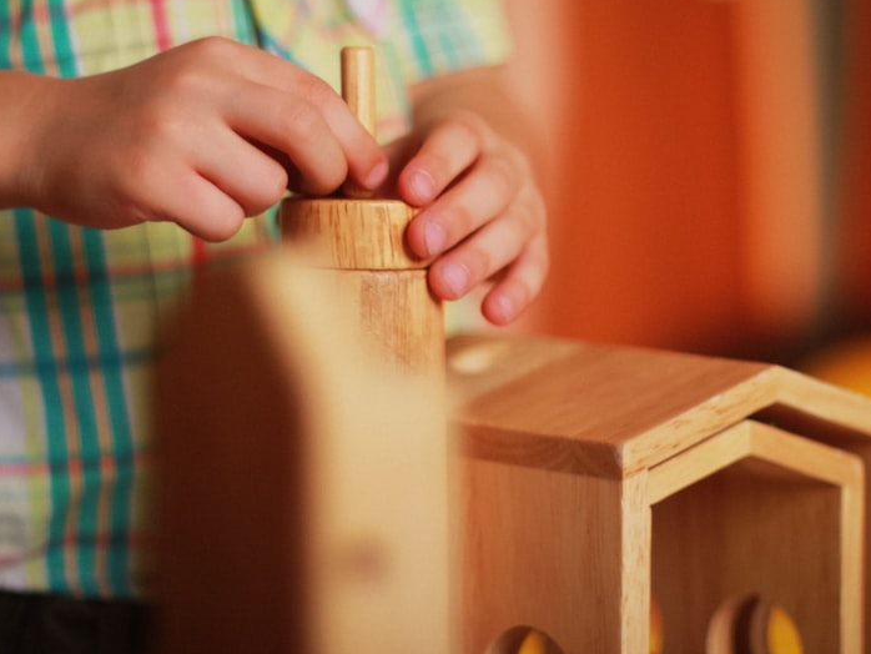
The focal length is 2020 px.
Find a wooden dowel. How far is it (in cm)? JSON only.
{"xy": [358, 84], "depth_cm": 61.3}
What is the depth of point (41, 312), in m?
0.712
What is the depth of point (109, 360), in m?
0.716
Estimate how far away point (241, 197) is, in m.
0.579
